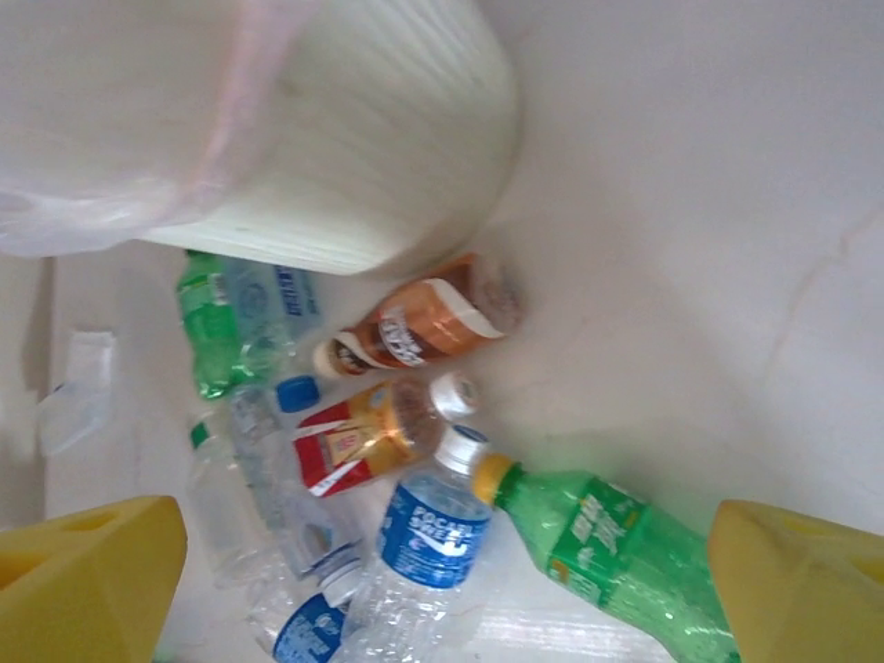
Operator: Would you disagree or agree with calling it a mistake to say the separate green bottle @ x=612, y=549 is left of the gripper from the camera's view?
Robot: Agree
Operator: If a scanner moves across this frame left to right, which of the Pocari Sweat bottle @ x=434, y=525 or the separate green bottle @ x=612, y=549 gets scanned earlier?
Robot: The Pocari Sweat bottle
